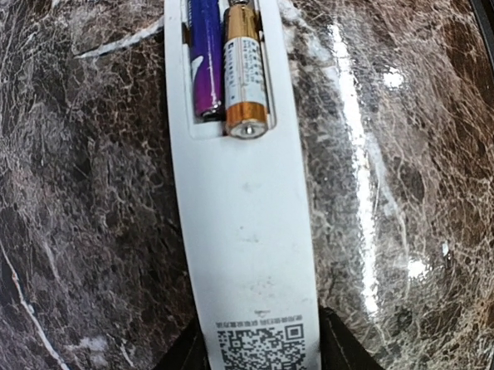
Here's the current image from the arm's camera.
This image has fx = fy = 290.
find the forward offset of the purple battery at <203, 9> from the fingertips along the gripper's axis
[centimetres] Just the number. 2.7
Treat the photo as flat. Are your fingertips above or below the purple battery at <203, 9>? below
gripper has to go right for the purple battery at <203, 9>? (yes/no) no
